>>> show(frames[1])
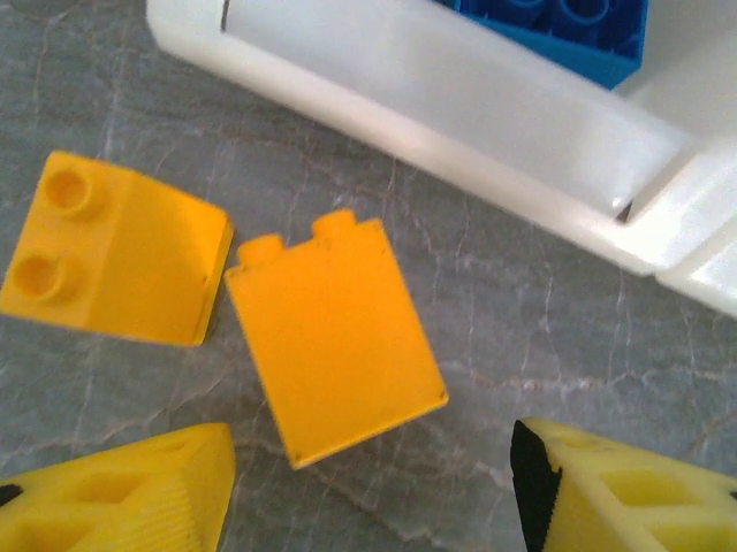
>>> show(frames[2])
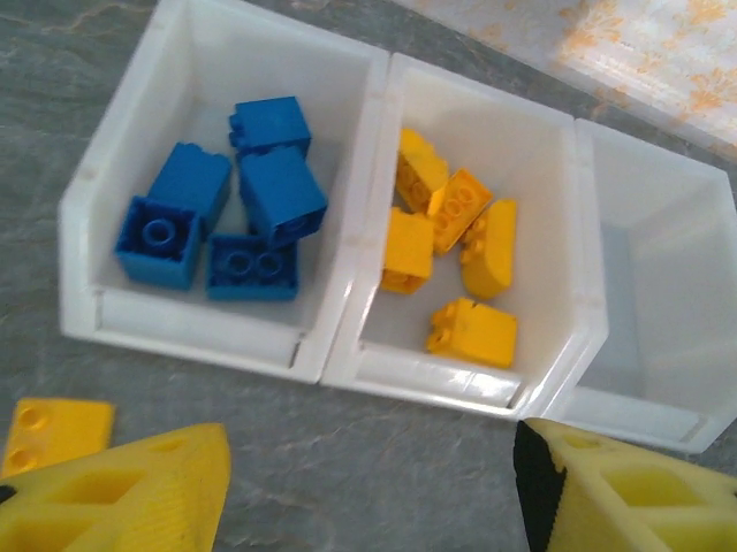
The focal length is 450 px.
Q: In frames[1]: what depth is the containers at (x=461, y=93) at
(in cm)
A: The range from the camera to the containers at (x=461, y=93) is 8.6 centimeters.
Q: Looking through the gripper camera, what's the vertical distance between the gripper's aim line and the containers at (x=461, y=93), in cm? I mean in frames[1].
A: From the hand camera's perspective, the containers at (x=461, y=93) is offset from the gripper centerline by 6.6 centimeters up.
